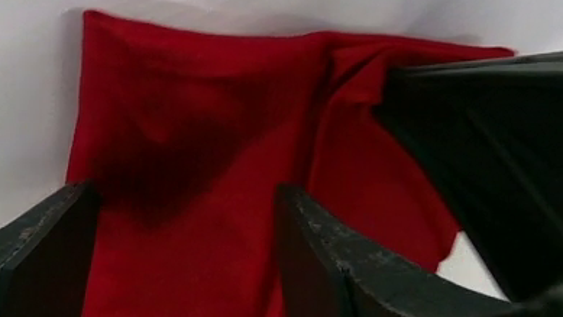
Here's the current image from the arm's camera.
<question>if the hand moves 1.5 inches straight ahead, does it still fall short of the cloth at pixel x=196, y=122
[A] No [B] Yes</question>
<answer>A</answer>
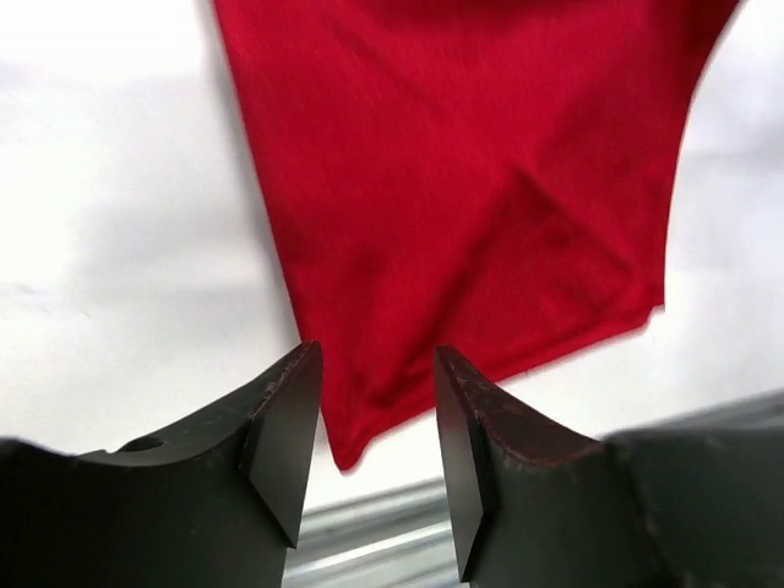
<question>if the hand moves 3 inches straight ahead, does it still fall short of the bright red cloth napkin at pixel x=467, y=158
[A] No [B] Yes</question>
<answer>B</answer>
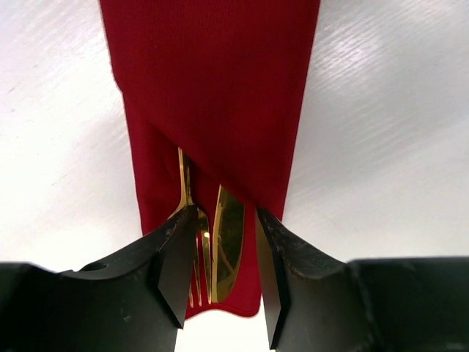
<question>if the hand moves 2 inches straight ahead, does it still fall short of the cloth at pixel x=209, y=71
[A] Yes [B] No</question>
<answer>B</answer>
